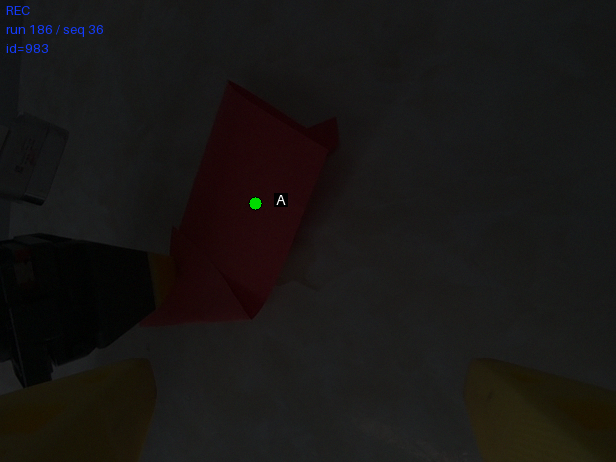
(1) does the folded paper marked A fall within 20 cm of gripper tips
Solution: Yep
